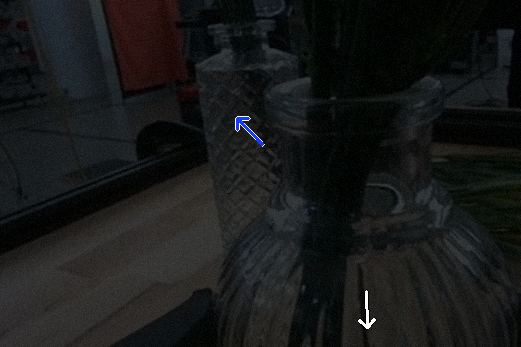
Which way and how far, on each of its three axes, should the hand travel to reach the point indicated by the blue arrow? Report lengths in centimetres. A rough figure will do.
5 left, then 2 up, then 15 forward
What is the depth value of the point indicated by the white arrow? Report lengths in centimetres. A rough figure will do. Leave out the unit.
8
